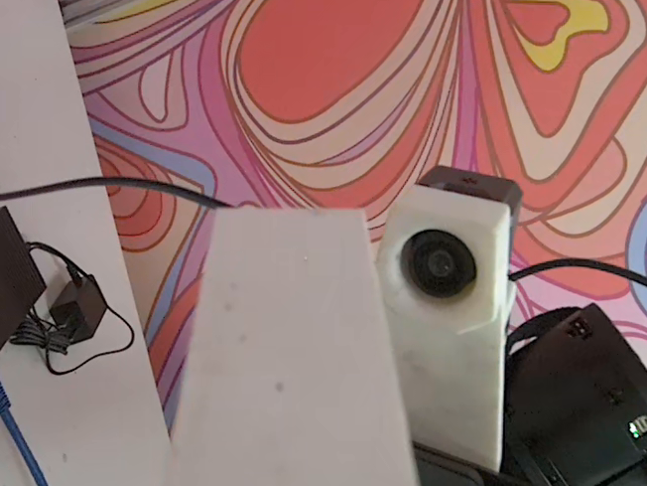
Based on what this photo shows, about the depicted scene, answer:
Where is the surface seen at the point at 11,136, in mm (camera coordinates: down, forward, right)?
(-86, 557, -271)

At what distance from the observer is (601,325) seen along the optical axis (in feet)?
0.858

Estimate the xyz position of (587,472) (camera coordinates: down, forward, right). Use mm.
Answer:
(81, 260, 98)

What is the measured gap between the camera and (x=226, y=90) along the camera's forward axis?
0.790m

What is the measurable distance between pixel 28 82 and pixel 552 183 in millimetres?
546

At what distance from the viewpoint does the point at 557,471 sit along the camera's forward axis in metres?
0.260

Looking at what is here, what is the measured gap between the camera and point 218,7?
801 mm

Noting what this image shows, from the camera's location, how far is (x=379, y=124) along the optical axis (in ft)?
2.501

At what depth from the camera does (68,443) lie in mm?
507

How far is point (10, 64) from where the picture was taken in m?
0.592

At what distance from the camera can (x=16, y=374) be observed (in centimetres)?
46.8

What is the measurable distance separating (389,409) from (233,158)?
2.414 feet

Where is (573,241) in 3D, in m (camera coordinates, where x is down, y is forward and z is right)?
(-0.003, 0.727, 0.262)

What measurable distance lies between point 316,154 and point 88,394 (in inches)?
14.05

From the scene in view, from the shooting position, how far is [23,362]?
0.479 meters

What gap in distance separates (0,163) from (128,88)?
304 mm
